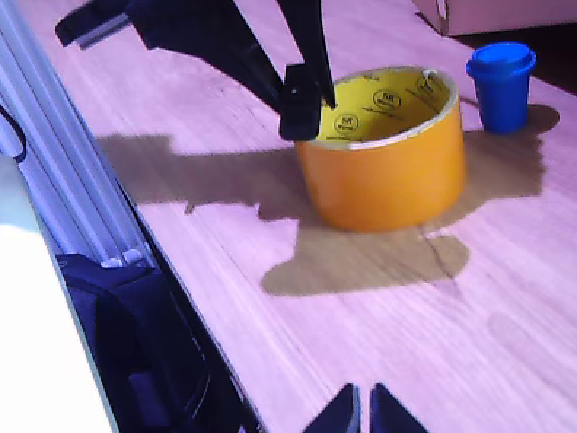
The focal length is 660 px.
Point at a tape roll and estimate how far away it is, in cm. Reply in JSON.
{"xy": [381, 147], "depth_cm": 29.8}
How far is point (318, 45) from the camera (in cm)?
31.0
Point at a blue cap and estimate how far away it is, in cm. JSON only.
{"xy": [504, 86], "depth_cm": 35.6}
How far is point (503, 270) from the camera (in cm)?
29.2
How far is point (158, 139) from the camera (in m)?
0.464
